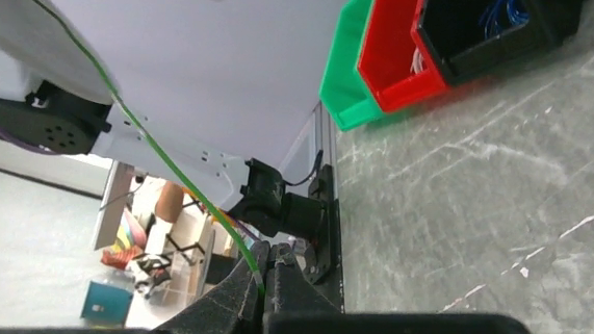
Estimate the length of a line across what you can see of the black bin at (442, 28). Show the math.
True span ≈ 13.1 cm
Opposite edges: (420, 15), (579, 15)
Apparent span = 579 - 420 = 159 px
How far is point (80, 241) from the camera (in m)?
3.31
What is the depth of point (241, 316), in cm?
8.3
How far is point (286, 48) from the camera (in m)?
0.80
